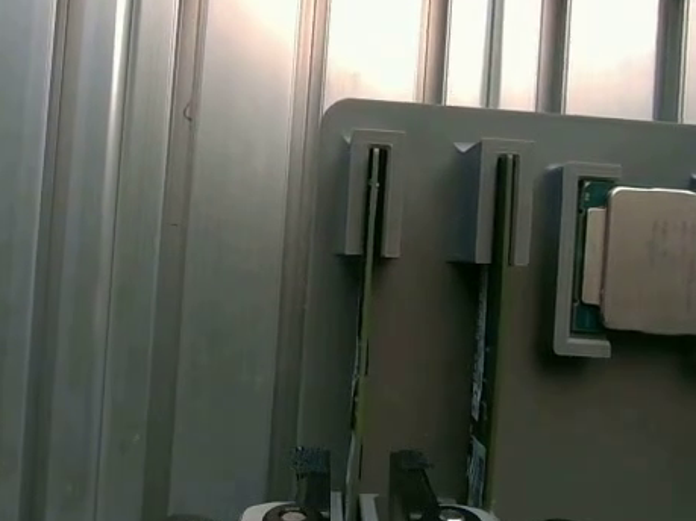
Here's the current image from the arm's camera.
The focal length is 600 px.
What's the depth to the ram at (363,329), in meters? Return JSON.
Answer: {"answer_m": 0.169}
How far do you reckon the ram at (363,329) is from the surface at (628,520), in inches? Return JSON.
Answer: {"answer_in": 4.3}
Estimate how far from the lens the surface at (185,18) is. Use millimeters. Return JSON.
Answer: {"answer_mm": 192}
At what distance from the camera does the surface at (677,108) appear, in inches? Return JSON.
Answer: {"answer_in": 7.9}
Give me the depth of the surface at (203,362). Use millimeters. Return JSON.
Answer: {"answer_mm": 190}
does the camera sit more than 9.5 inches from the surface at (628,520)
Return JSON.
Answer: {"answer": false}
